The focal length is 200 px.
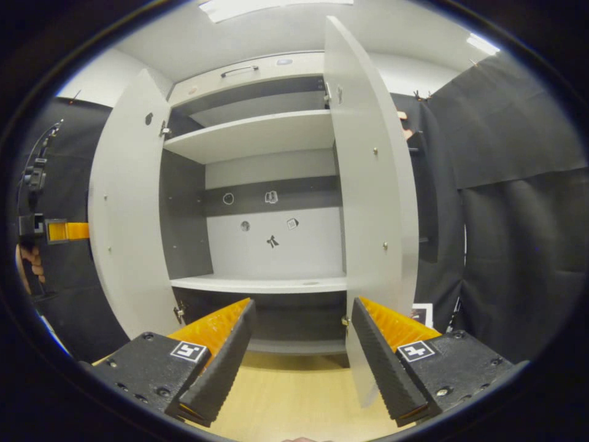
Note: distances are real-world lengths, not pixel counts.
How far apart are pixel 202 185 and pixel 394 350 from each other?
2.552 feet

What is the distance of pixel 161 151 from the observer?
0.442 meters

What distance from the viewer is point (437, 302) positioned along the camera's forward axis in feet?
2.848

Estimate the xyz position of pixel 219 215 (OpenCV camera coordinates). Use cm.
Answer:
(-28.4, -2.3, 71.2)

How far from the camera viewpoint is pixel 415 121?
0.849 metres

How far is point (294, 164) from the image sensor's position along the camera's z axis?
665 millimetres

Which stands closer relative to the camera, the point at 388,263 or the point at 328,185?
the point at 388,263

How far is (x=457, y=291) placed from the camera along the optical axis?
0.835 metres

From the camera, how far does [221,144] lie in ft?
1.712

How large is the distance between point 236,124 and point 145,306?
0.554 m

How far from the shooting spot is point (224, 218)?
2.334 feet

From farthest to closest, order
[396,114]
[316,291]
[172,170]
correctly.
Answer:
[172,170]
[316,291]
[396,114]

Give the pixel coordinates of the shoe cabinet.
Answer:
[262,123]

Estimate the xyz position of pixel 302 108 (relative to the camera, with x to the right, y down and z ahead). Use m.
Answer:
(0.022, -0.430, 0.567)

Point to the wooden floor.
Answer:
(300, 392)

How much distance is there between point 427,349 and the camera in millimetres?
55

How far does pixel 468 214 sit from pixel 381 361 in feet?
3.727

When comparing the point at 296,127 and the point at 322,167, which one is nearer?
the point at 296,127

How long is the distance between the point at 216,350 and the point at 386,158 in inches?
7.42
